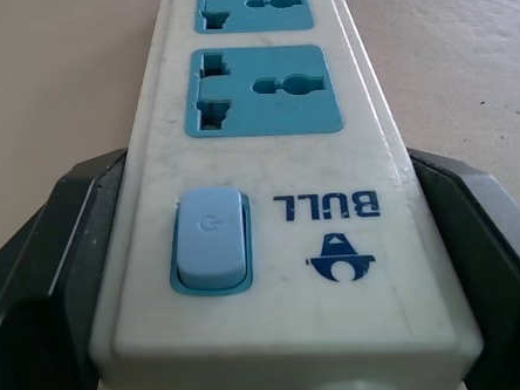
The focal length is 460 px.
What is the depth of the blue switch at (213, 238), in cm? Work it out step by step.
Actual size ≈ 1.1 cm
Edge pixels: (175, 241), (245, 237)
Size in the image = √((245 - 175)² + (241 - 237)²) = 70 px
Depth = focal length × actual size / size in the image = 460 × 1.1 / 70 = 7.2 cm
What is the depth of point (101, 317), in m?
0.07
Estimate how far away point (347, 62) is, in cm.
11.1
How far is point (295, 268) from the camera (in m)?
0.07
